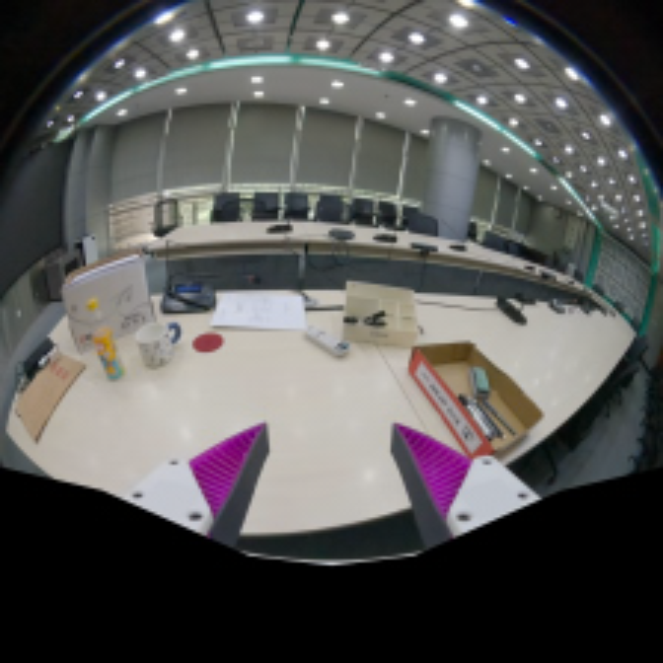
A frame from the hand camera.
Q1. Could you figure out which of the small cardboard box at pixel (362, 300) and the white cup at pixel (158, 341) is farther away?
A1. small cardboard box

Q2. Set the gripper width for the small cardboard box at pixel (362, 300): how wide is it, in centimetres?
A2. 22

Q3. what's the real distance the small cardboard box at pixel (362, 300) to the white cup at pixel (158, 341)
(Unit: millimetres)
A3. 586

